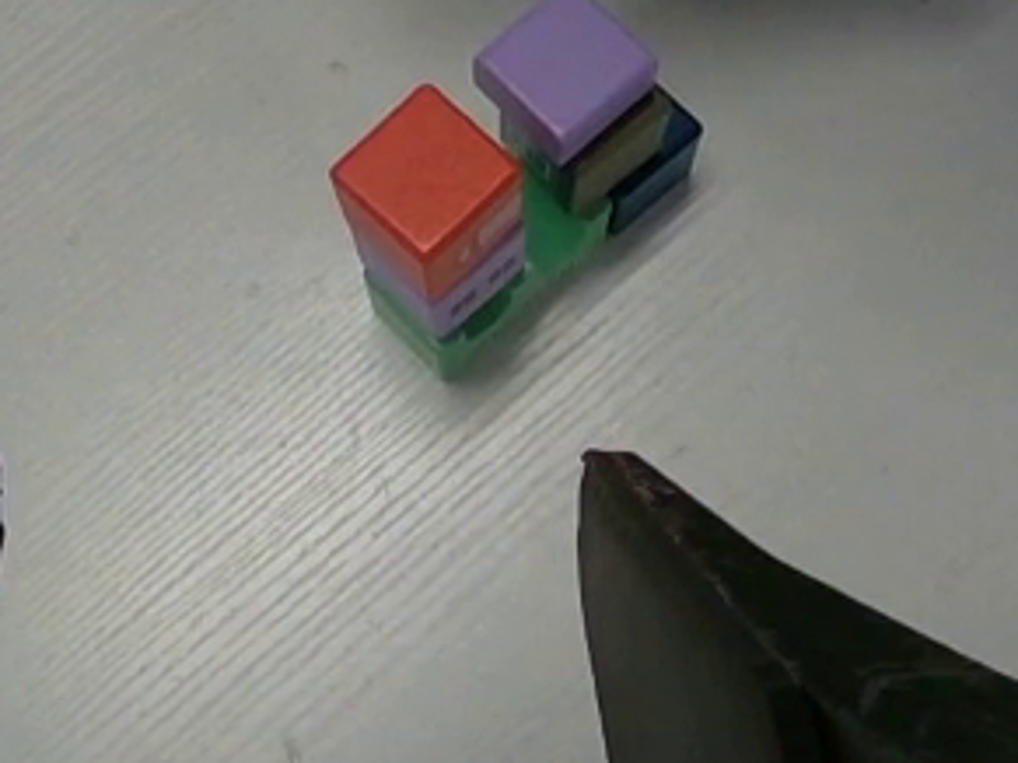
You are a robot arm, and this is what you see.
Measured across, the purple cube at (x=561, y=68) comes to 0.032 m.
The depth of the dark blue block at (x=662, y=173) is 0.351 m.
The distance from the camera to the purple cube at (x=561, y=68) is 0.308 m.
